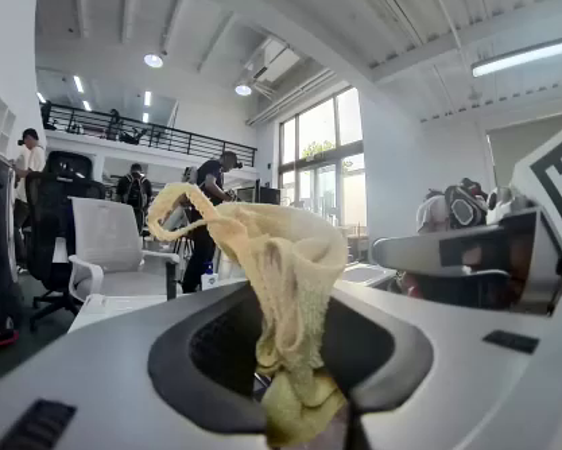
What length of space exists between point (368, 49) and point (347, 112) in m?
3.344

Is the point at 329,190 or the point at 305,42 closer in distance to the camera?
the point at 305,42

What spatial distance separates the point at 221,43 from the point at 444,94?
226.01 inches

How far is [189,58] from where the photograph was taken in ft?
15.647

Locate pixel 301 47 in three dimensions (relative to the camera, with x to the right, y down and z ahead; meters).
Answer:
(0.182, -1.517, 1.346)

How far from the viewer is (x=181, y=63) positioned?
497.1cm

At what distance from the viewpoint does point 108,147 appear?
4278mm

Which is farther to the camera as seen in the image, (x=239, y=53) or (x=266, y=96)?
(x=266, y=96)

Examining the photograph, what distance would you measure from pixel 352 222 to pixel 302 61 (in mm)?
4744

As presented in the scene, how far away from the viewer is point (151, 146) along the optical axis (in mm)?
5287

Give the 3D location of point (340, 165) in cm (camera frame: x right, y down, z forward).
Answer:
(150.9, -148.1, 486.9)

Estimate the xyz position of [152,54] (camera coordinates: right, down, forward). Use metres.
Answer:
(-3.292, -4.119, 3.476)

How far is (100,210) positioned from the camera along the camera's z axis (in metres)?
1.001

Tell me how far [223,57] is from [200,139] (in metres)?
2.782

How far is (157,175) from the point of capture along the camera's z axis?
570.4 cm

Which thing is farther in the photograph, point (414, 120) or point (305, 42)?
point (414, 120)

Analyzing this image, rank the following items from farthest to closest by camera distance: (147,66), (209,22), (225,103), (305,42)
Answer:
1. (225,103)
2. (147,66)
3. (209,22)
4. (305,42)

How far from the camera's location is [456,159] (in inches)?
105.60

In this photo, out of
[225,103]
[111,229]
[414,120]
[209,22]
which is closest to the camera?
[111,229]

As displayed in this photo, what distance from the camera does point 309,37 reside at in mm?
1215

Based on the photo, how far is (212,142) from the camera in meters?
6.357

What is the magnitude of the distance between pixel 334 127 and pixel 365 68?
132.54 inches

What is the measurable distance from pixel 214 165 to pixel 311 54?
1.432 metres
